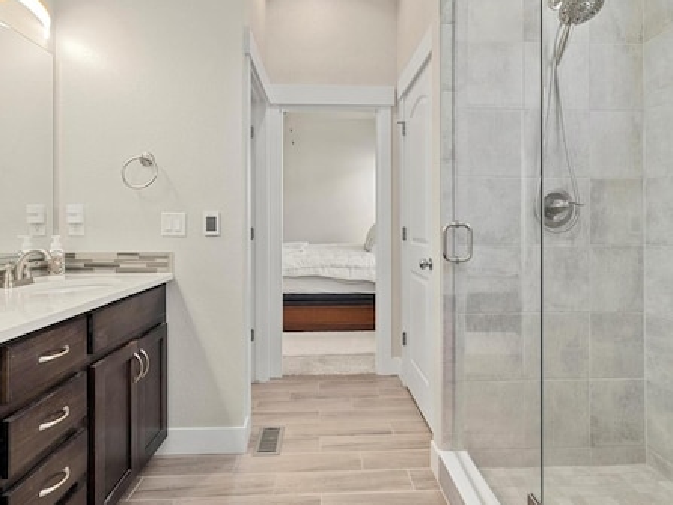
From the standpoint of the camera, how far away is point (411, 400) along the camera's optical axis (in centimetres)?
315

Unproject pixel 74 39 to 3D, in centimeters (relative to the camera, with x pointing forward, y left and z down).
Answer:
(239, 130, -106)

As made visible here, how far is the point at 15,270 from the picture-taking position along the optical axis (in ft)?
6.77

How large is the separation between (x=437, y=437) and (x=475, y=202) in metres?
1.05

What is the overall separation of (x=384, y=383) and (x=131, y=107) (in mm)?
2369

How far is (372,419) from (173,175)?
1.73m

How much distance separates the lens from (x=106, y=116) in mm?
2397

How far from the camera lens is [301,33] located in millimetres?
3530

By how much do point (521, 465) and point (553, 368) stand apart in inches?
14.2

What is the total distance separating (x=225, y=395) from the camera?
2.44 metres

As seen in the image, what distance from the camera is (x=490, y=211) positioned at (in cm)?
203

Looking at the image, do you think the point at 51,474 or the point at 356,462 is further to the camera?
the point at 356,462

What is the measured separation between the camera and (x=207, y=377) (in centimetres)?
243

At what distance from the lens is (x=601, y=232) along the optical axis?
1.73 meters

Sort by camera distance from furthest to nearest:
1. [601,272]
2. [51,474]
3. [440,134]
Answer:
1. [440,134]
2. [601,272]
3. [51,474]

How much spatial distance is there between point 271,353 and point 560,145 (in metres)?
2.51

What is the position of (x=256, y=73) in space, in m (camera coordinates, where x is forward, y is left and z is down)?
(2.87, 0.48, -1.07)

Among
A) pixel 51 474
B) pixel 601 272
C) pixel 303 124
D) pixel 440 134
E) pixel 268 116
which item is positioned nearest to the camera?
pixel 51 474

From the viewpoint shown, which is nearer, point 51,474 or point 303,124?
point 51,474

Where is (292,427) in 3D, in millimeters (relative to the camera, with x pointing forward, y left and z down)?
(2730, 240, 957)

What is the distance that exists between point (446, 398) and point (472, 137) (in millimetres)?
1136

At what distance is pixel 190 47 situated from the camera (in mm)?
2383

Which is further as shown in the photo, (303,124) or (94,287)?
(303,124)
